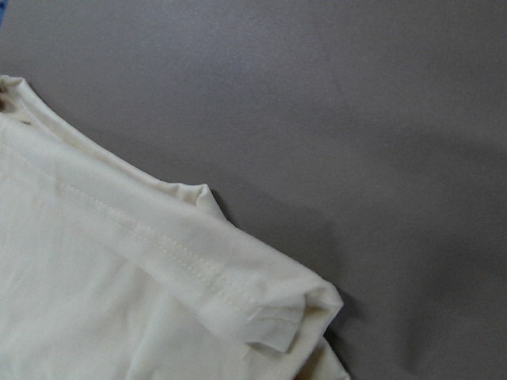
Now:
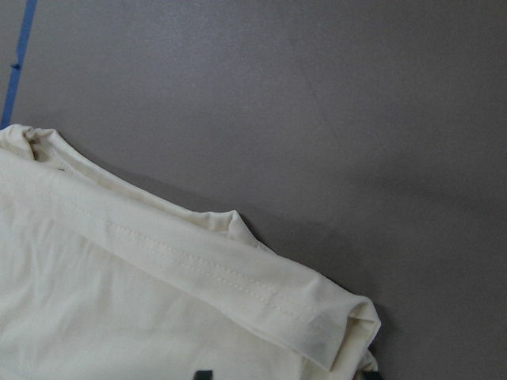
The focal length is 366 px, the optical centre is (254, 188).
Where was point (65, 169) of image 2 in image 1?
[31, 123]
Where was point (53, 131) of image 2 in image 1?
[22, 80]
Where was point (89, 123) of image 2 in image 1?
[64, 73]
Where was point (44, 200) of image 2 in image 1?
[4, 156]
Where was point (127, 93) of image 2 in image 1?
[111, 41]
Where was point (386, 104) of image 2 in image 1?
[412, 75]
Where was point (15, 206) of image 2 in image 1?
out of view
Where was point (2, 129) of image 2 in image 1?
out of view
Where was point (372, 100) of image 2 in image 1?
[396, 70]
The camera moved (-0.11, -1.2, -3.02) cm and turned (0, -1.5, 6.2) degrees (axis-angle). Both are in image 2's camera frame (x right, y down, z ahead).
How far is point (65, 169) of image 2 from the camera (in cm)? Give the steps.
In image 1: (31, 123)
Lens distortion: small
With the camera's turn undone = (31, 123) rotated by (0, 1.5, -6.2) degrees = (38, 148)
Disparity in x = 38 - 65 = -27 px
Pixels from centre = 38 - 254 = -216 px
Depth = (focal length * move right - pixels from centre * move ahead) / disparity = (366 * (-0.11) - (-216) * (-3.02)) / (-27) = (-40.26 - 652.32) / (-27) = -692.58 / (-27) = 25.7 cm
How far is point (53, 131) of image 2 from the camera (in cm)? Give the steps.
In image 1: (22, 80)
Lens distortion: small
With the camera's turn undone = (22, 80) rotated by (0, 1.5, -6.2) degrees = (25, 107)
Disparity in x = 25 - 53 = -28 px
Pixels from centre = 25 - 254 = -229 px
Depth = (focal length * move right - pixels from centre * move ahead) / disparity = (366 * (-0.11) - (-229) * (-3.02)) / (-28) = (-40.26 - 691.58) / (-28) = -731.84 / (-28) = 26.1 cm
